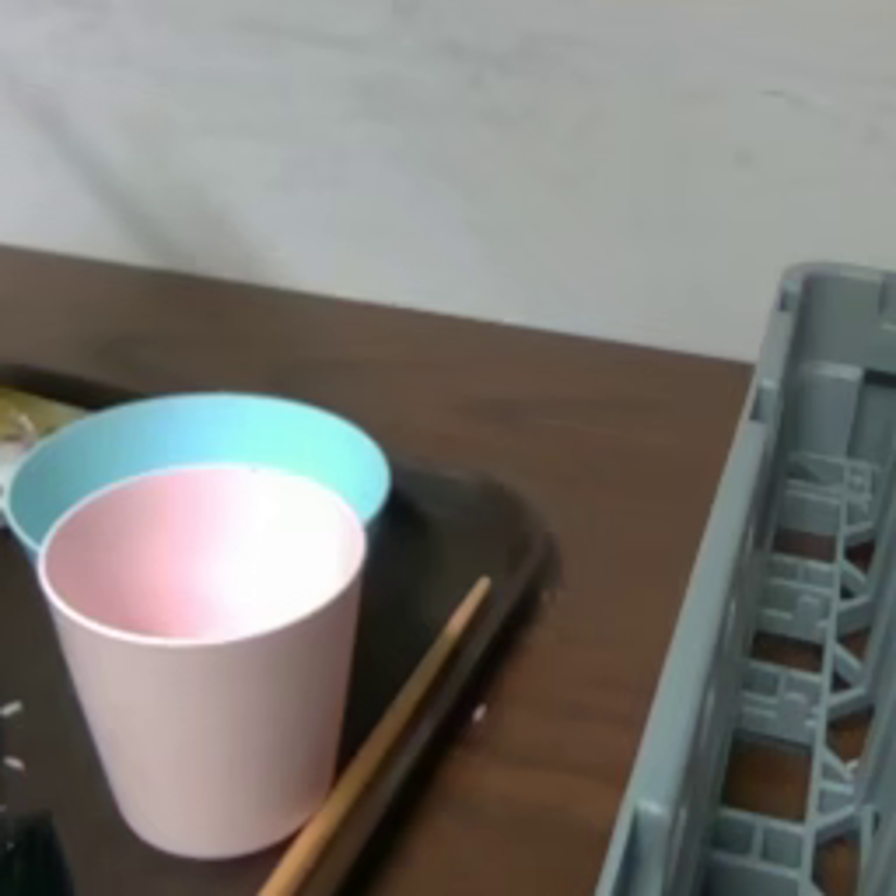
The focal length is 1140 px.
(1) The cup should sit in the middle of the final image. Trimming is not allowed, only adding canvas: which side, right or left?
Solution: Left
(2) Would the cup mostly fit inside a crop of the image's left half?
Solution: Yes
